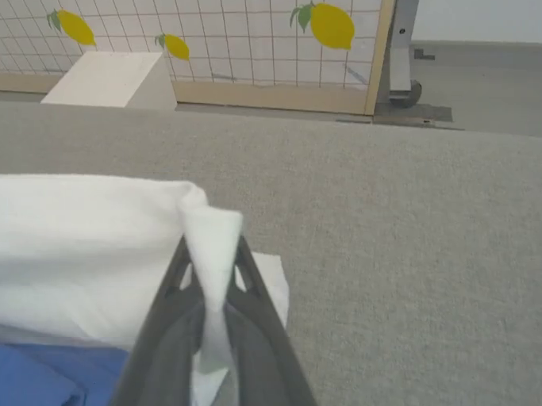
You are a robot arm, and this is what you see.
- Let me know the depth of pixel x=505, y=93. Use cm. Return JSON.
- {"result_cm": 92.0}
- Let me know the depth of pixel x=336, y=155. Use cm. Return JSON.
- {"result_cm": 32.5}
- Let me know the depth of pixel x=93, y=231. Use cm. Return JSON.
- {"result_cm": 11.0}
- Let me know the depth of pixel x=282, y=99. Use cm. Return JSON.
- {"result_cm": 91.9}
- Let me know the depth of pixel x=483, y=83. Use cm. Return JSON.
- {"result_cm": 94.8}
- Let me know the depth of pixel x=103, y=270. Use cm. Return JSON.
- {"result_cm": 11.8}
